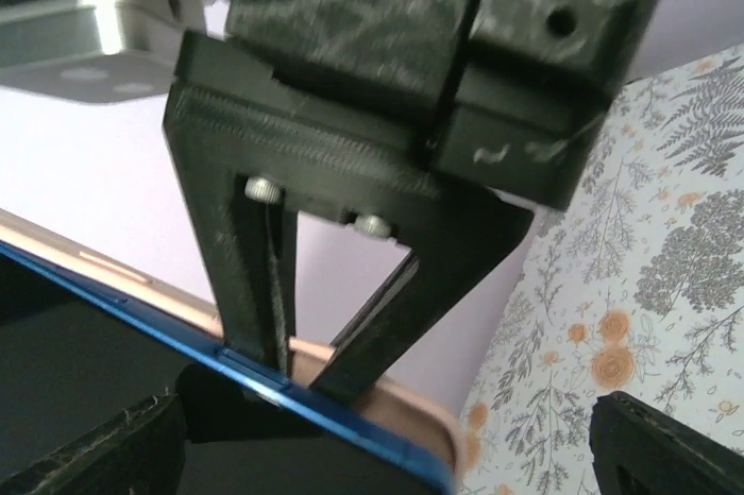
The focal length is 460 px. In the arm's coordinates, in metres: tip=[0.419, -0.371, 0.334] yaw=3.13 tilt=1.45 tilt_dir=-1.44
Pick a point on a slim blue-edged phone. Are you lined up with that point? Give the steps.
Slim blue-edged phone: at (45, 358)
Going straight down, the gripper lands at: (408, 431)
Gap right in the picture ≈ -0.049 m
Gap up in the picture ≈ 0.013 m
Picture right, in the arm's axes = (cos(yaw), sin(yaw)) = (cos(3.13), sin(3.13)) = (-1.000, 0.012)
Picture up, in the arm's axes = (-sin(yaw), cos(yaw)) = (-0.012, -1.000)
Move = gap right · picture right + gap up · picture up = -0.049 · (-1.000, 0.012) + 0.013 · (-0.012, -1.000) = (0.049, -0.014) m
Target = tip + move = (0.419, -0.371) + (0.049, -0.014) = (0.468, -0.385) m
Distance to move = √(0.049² + (-0.014)²) = 0.051 m
Lined up (within 0.02 m)? 0.051 ≥ 0.02, so no
